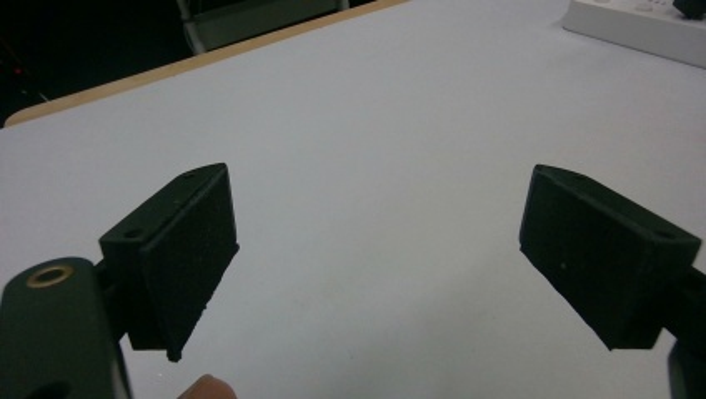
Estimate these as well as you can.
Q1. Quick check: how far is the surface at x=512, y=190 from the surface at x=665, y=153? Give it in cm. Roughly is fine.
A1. I get 11 cm.

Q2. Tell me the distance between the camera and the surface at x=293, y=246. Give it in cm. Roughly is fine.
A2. The depth is 23 cm.

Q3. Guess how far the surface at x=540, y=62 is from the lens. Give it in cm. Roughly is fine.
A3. Roughly 37 cm from the viewpoint.

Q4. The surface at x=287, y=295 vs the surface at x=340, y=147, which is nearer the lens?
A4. The surface at x=287, y=295, by the look of it.

